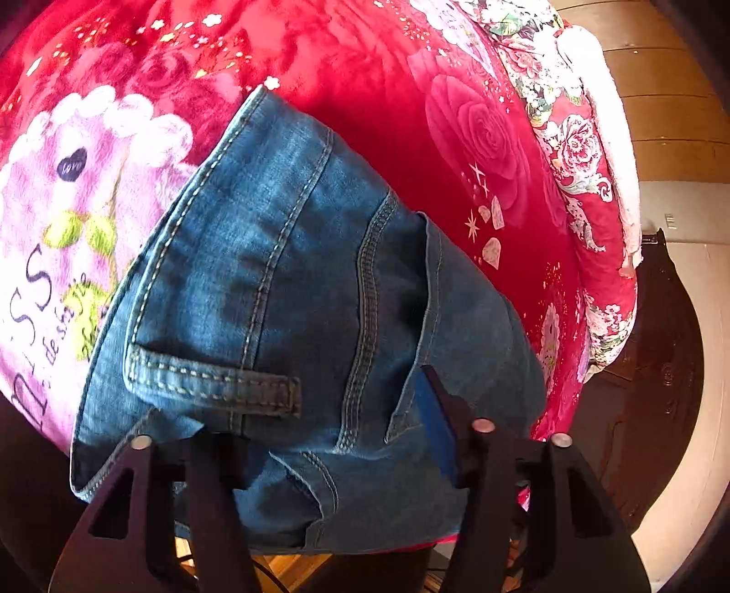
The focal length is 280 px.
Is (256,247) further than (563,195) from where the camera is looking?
No

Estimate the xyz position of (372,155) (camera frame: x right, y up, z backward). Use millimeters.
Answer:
(15, 99, -175)

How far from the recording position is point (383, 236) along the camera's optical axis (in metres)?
0.150

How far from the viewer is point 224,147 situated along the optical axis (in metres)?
0.096

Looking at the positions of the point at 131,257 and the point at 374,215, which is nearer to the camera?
the point at 131,257

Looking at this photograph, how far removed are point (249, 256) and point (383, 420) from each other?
104mm

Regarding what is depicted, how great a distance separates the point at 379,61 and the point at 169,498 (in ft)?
0.978

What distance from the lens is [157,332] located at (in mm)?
82

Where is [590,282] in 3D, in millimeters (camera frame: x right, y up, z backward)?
(694, 50, -594)

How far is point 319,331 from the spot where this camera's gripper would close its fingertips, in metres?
0.028

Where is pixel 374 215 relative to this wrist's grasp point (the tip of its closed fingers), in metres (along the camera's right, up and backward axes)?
(0.013, 0.080, -0.015)

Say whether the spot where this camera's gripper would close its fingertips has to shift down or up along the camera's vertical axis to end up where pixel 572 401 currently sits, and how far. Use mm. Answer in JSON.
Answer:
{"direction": "down", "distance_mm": 335}

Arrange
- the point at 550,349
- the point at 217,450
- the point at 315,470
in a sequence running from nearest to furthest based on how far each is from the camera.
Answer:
1. the point at 217,450
2. the point at 315,470
3. the point at 550,349

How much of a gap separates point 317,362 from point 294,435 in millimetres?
33

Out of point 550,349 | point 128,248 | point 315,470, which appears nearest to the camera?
point 128,248

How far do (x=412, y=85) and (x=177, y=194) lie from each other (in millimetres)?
221

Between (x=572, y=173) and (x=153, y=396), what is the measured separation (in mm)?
707

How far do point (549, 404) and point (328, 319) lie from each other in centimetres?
64.9

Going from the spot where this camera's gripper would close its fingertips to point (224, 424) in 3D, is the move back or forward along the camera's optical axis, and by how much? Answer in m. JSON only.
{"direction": "back", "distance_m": 0.046}

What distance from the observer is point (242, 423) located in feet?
0.288

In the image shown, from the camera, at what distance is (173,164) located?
0.102m

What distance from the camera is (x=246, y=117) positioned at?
0.100 meters

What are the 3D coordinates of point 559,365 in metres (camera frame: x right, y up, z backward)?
(0.494, -0.156, -0.518)

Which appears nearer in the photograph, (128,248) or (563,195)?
(128,248)

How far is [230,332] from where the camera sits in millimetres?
95

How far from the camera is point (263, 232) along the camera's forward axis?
0.353 feet

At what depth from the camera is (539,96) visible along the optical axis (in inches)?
13.44
